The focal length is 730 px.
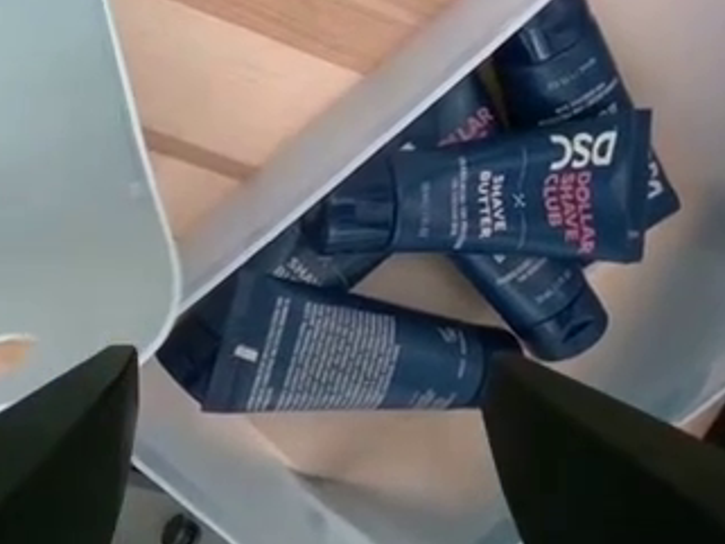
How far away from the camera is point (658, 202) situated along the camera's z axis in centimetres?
26.1

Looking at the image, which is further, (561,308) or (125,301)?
(561,308)

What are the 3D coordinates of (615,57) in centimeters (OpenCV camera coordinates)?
(7.7, -6.7, 24.1)

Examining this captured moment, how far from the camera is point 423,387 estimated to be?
0.237 m

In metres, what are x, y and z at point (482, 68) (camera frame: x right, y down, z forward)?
(0.036, -0.063, 0.232)

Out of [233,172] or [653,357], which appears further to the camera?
[653,357]

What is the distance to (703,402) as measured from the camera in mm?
222

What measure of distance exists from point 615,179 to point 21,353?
17.5cm

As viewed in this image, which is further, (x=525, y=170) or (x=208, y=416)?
(x=208, y=416)

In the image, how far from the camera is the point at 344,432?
0.274 metres

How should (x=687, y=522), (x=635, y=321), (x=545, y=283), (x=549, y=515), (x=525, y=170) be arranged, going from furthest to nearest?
1. (x=635, y=321)
2. (x=545, y=283)
3. (x=525, y=170)
4. (x=549, y=515)
5. (x=687, y=522)

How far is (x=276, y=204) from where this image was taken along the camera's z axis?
0.185 meters

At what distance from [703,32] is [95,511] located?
0.191 metres

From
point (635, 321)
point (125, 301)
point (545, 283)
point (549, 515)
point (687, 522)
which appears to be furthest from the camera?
point (635, 321)

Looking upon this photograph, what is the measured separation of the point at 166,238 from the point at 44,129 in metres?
0.082

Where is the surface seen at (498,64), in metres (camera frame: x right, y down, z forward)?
(0.039, -0.061, 0.223)

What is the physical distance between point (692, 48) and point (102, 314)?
17.1 cm

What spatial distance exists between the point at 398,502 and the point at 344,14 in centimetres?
17.8

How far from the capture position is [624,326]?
28.0 centimetres

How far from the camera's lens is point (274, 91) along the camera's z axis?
0.732 ft

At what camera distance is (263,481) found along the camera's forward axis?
0.803 ft

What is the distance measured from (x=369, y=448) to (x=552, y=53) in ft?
0.499

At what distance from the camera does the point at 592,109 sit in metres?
0.225
